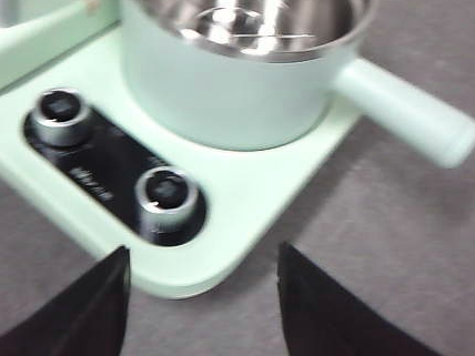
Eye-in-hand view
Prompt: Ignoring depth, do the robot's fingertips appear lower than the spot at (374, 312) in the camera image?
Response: No

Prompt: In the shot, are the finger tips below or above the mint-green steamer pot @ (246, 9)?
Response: Below

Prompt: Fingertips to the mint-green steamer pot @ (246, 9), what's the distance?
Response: Approximately 28.1 centimeters

